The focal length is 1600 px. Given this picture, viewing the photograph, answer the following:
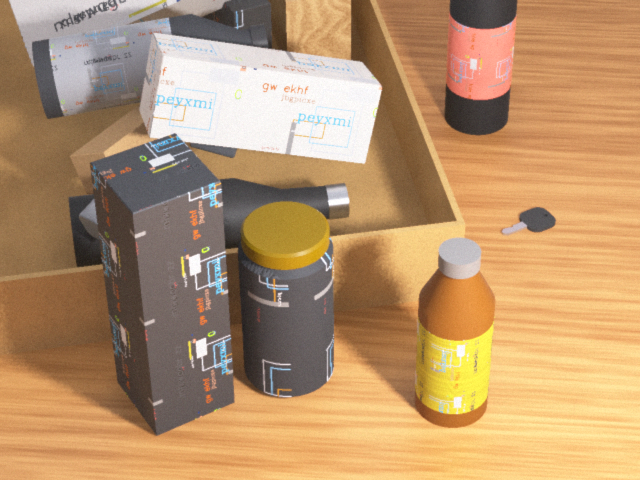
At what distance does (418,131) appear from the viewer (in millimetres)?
1379

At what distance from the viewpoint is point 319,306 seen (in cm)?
117.3

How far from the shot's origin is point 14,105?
152.7 cm

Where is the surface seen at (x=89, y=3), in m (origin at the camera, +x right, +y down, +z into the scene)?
(-0.213, -0.218, 1.479)

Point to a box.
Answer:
[258,98]

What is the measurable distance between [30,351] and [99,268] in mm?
97

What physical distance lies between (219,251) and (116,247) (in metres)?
0.072

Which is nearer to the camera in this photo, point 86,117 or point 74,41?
point 74,41

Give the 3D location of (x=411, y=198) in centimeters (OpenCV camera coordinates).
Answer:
(8.1, -3.7, 141.0)

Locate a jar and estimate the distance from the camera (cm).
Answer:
[287,298], 115.5 cm

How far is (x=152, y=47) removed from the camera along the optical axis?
4.379 feet

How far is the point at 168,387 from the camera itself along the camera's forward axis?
1.173m

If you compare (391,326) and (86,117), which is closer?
(391,326)

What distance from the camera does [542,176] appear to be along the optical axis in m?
1.438

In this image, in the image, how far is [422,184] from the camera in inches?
54.71

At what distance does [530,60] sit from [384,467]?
0.561m

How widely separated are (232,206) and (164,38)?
0.152 m

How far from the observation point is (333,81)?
1.323m

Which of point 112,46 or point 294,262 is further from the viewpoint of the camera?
point 112,46
